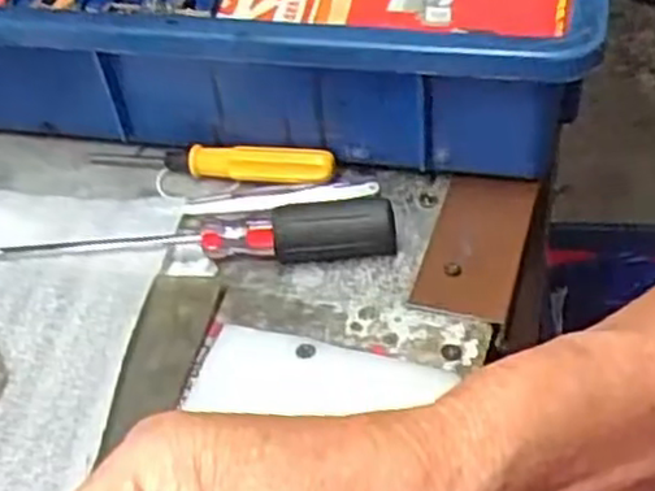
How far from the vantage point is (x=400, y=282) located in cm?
34.6

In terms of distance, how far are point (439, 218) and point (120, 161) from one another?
16.2 centimetres

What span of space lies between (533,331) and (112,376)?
90.8 centimetres

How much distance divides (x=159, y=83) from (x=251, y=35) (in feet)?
0.196

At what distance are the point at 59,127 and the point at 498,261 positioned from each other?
9.09 inches

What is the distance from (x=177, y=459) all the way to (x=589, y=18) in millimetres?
242

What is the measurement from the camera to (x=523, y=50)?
0.320 m

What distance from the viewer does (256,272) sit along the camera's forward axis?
1.169 feet

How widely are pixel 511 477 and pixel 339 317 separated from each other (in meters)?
0.141

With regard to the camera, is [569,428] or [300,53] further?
[300,53]

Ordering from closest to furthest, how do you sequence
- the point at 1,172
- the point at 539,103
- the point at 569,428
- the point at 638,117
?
the point at 569,428 → the point at 539,103 → the point at 1,172 → the point at 638,117

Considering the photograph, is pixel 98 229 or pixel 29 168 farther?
pixel 29 168

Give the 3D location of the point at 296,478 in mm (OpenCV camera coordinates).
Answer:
(-6, 49, 180)

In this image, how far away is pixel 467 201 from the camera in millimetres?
375

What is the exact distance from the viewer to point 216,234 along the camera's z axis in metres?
0.352

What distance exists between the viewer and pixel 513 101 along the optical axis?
1.111 feet

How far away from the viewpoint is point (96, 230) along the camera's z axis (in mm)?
378

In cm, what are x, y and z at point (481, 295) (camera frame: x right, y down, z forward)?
(6.1, 2.0, 33.6)

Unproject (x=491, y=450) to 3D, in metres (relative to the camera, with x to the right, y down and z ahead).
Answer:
(0.039, 0.048, 0.200)

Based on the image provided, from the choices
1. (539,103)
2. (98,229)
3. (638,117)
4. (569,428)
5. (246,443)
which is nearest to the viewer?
(246,443)

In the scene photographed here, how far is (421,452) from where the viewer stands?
0.629ft

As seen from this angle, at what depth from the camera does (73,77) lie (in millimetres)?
395

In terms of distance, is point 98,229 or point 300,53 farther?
point 98,229
